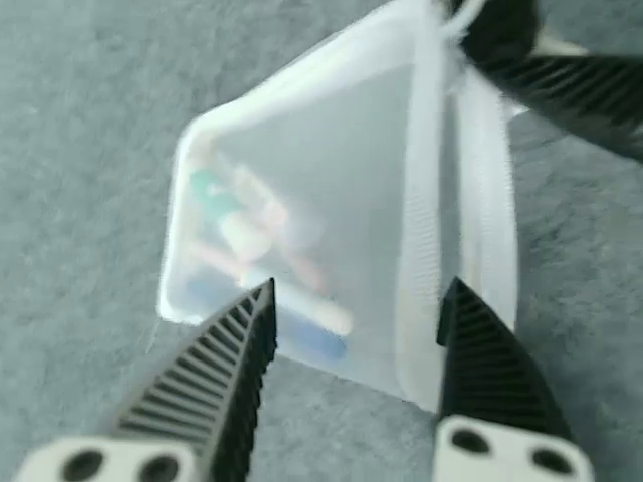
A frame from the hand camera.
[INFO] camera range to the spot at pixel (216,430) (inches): 3.4
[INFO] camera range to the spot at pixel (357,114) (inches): 10.4
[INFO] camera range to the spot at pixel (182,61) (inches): 12.7
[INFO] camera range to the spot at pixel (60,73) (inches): 14.5
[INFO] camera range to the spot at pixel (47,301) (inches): 14.0
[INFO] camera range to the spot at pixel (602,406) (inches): 8.9
